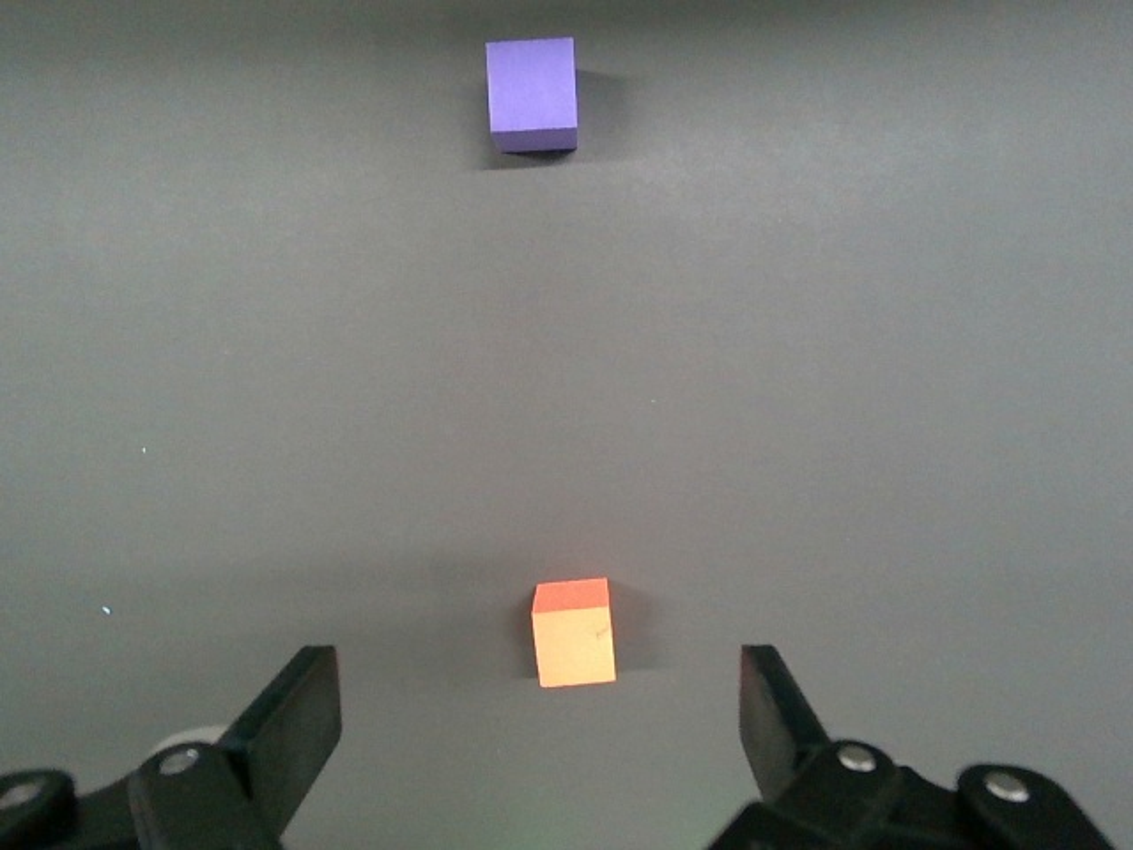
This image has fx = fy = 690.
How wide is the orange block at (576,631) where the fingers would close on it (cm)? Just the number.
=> 6.2
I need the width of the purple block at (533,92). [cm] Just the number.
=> 6.1
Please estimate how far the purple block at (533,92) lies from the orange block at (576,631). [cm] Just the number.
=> 39.6
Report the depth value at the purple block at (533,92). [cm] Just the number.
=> 47.2
